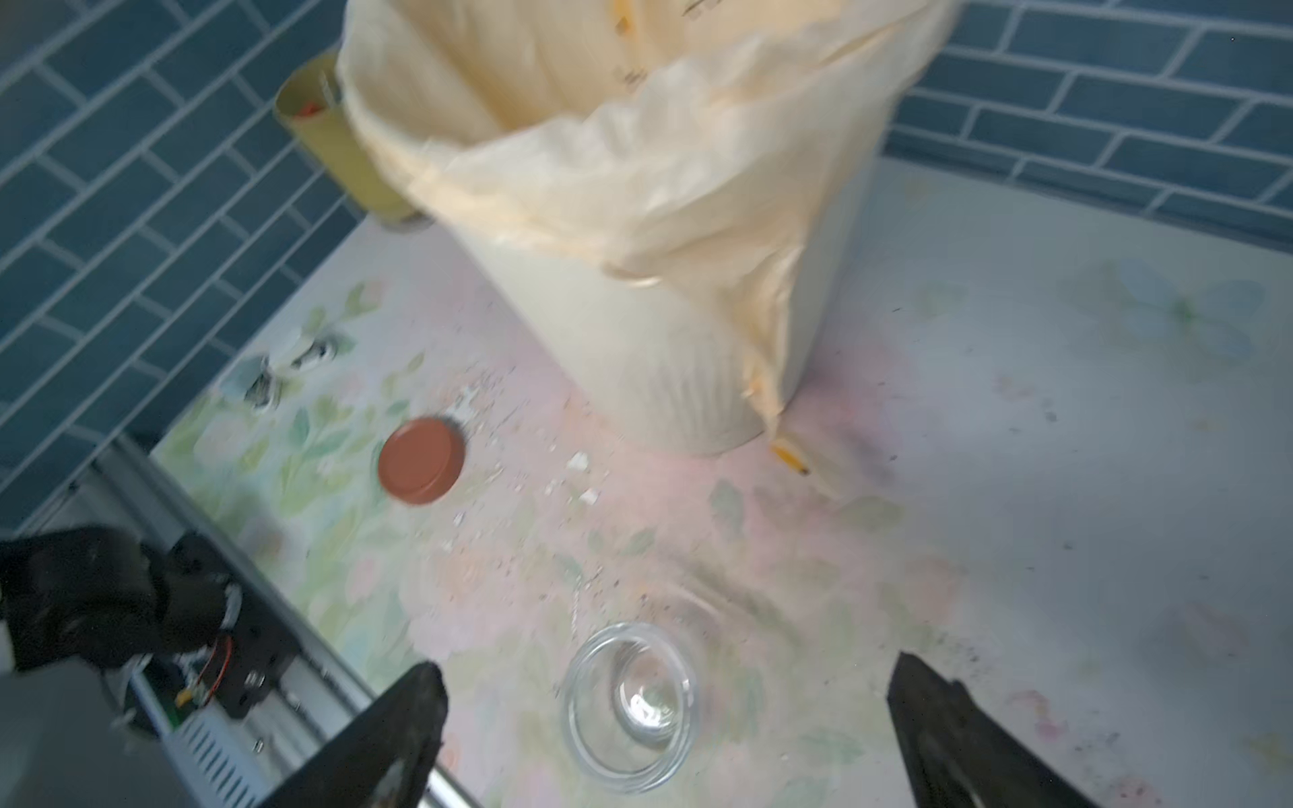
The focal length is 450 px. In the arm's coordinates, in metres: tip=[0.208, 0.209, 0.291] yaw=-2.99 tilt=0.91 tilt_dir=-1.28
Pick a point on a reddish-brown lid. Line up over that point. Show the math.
Reddish-brown lid: pixel (419, 461)
Where the gripper would land: (718, 654)
Error right in the picture ≈ -0.282 m
Error up in the picture ≈ 0.154 m
Picture right, in the arm's axes = (cos(yaw), sin(yaw)) = (cos(-2.99), sin(-2.99)) = (-0.989, -0.151)
Picture up, in the arm's axes = (-sin(yaw), cos(yaw)) = (0.151, -0.989)
Move = error right × picture right + error up × picture up = -0.282 × (-0.989, -0.151) + 0.154 × (0.151, -0.989) = (0.302, -0.110) m
Goal = tip + move = (0.208, 0.209) + (0.302, -0.110) = (0.510, 0.099) m
Distance to move = √(0.302² + (-0.110)²) = 0.321 m
Lined up before moving (within 0.02 m)? 0.321 ≥ 0.02, so no
